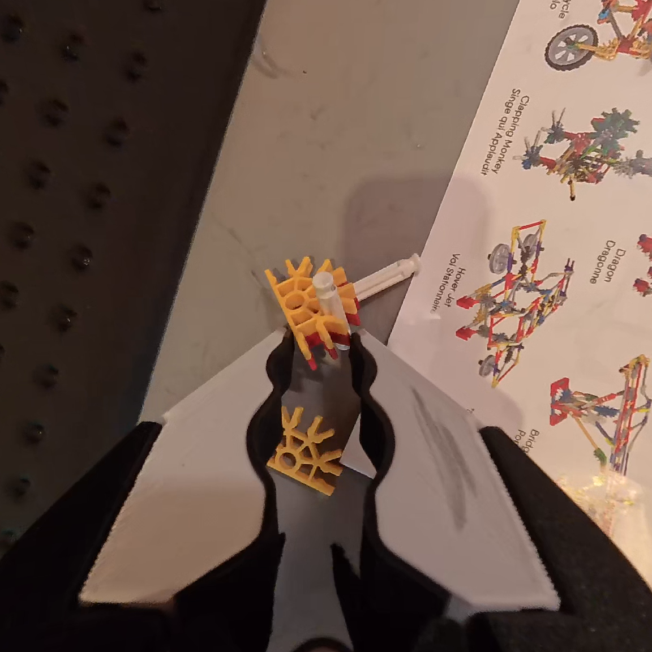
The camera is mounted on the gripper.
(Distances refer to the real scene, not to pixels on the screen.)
The direct distance between the spot at (281, 362) and the spot at (608, 382) works out to 10.1 centimeters.
Of the spot at (572, 84) and the spot at (190, 502), the shallower in depth is the spot at (190, 502).
In this image, the depth of the spot at (608, 382) is roughly 13.9 centimeters.
